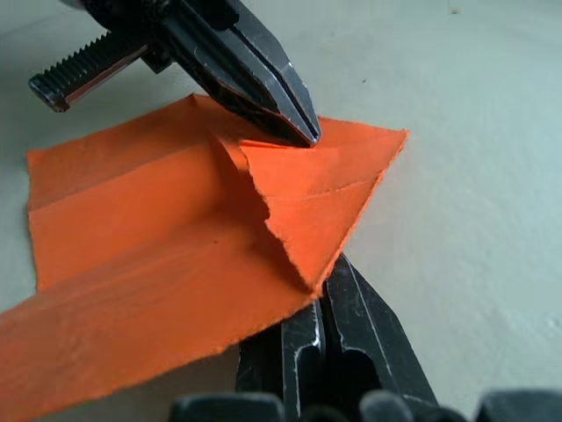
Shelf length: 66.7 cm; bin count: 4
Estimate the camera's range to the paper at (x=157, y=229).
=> 4.7 inches
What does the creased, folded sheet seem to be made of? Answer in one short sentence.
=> It seems to be made of paper.
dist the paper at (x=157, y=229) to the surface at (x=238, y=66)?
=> 2.6 inches
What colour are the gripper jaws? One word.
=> Black
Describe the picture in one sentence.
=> Two black grippers are at a creased orange sheet with a folded corner, above a plain pale surface.
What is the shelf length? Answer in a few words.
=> 66.7 cm
